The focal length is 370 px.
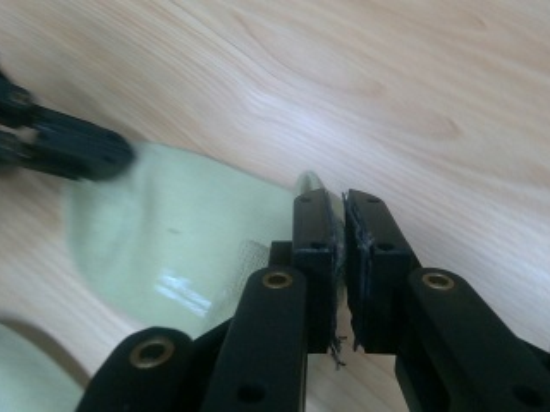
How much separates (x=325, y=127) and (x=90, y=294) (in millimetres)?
136

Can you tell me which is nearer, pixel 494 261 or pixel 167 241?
pixel 494 261

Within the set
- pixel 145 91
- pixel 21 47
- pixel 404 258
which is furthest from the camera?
pixel 21 47

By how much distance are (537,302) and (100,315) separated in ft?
0.617

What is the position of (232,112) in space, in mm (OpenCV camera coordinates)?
(-21, -48, 194)

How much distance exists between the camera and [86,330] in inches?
6.77

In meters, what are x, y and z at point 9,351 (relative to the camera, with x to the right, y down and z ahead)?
(-0.119, 0.065, 0.175)

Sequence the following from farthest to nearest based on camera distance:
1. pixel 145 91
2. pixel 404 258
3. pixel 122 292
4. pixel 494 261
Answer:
pixel 145 91
pixel 122 292
pixel 494 261
pixel 404 258

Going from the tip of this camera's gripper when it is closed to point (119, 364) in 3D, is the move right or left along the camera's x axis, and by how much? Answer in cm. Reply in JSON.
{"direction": "left", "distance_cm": 3.8}

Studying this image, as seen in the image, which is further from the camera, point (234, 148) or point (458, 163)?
point (234, 148)

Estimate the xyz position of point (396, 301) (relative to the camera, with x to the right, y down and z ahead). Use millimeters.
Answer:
(25, 19, 74)

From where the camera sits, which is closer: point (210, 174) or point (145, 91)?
point (210, 174)

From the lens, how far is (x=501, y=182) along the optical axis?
0.531 feet

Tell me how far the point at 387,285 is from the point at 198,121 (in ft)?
0.488

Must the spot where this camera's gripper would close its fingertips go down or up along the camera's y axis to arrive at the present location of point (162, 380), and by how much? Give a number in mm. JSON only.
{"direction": "down", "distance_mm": 17}

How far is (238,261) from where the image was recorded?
6.59 inches

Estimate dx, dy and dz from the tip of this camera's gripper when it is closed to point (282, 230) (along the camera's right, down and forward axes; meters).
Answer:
(-0.012, 0.005, 0.055)

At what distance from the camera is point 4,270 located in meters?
0.187

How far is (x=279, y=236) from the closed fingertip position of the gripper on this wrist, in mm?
57

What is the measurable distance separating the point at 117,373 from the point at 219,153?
0.473 feet

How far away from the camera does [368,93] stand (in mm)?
185

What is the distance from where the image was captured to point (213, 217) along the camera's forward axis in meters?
0.177

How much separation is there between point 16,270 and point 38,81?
108mm

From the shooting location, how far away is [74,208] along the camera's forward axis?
0.191m

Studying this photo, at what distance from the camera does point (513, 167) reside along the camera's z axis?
163 millimetres

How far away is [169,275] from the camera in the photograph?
0.173 metres

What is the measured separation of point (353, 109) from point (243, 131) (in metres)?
0.056
